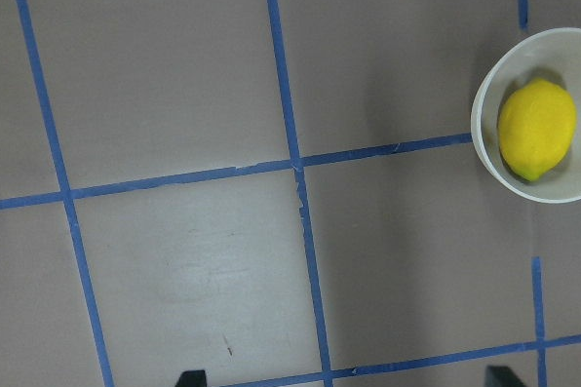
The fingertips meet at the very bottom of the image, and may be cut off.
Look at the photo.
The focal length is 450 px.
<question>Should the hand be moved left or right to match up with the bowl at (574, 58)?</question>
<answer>Right</answer>
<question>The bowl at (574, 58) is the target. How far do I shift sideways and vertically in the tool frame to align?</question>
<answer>Right by 9 in, up by 7 in</answer>
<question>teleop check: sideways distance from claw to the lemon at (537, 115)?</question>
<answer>Right by 8 in</answer>
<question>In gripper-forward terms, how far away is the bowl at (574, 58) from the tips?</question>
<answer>~11 in</answer>
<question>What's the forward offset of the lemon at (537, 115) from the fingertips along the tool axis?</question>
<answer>~10 in</answer>
